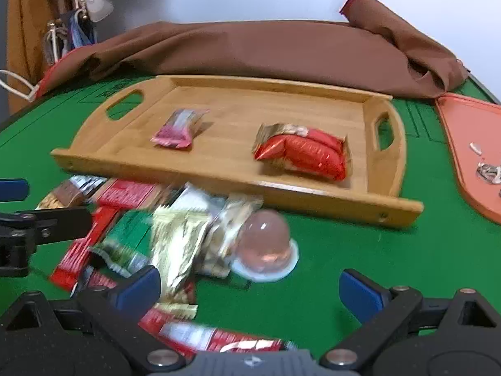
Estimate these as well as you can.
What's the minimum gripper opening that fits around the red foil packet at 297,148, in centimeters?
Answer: I'd estimate 4.0 cm.
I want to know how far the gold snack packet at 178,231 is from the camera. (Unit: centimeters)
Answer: 20.3 cm, roughly.
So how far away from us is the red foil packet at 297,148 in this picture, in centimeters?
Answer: Roughly 25.7 cm.
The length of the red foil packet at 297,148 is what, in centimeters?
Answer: Estimated 9.0 cm.
